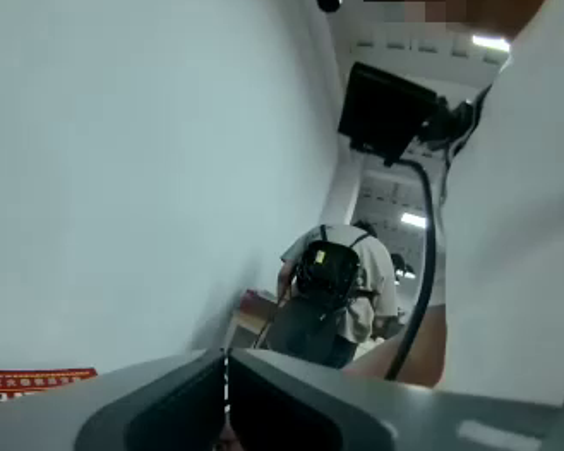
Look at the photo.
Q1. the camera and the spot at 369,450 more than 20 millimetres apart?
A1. Yes

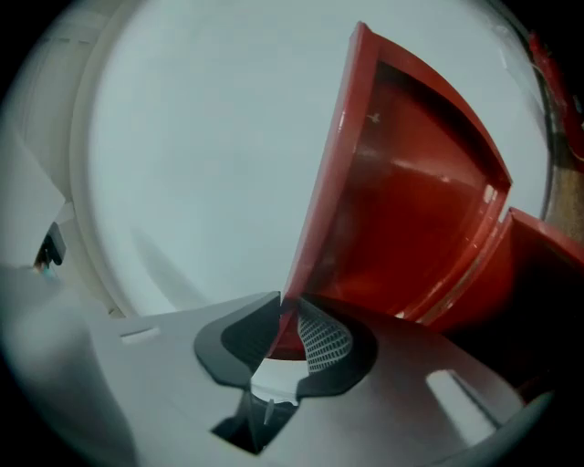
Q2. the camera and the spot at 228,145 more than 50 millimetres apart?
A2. Yes

